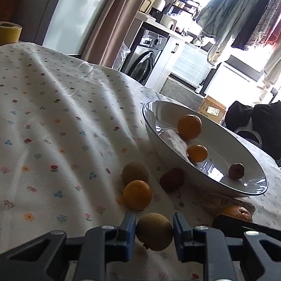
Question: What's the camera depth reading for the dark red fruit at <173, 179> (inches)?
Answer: 9.1

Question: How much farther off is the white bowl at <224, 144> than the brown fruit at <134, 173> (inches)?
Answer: 6.4

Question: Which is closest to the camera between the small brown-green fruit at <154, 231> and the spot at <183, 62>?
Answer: small brown-green fruit at <154, 231>

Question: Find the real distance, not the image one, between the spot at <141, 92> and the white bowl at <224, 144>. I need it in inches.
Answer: 8.4

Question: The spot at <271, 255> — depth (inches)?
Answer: 2.9

